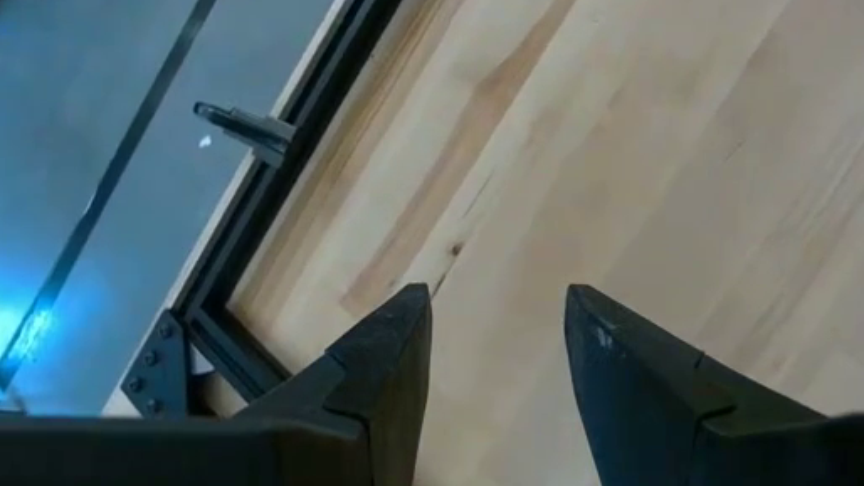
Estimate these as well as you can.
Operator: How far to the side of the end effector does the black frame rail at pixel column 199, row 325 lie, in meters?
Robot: Left by 0.164 meters.
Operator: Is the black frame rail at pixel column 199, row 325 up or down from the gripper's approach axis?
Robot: Down.
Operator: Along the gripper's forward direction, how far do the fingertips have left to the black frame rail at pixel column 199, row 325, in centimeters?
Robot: Approximately 18.7 centimeters.
